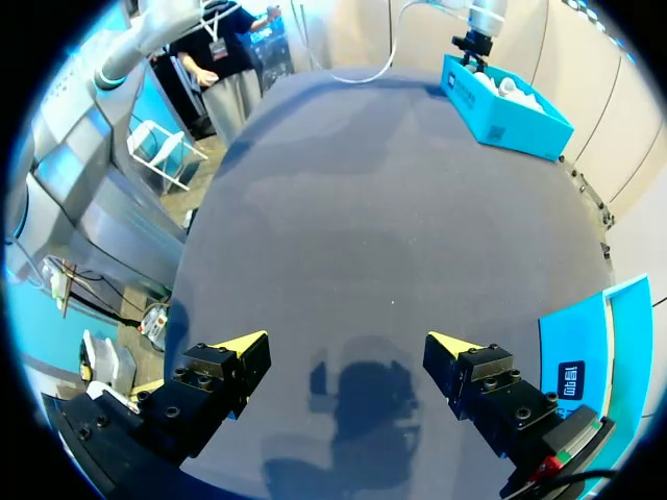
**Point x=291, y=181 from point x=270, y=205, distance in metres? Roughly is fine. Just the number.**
0.06

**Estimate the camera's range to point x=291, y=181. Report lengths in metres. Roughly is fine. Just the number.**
0.39

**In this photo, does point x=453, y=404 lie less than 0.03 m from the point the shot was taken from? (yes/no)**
no

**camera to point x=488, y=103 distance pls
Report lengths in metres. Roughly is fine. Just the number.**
0.32

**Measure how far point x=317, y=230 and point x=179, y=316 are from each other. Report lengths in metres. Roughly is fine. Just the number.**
0.30

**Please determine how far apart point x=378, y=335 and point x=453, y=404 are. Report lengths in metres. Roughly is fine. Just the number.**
0.20

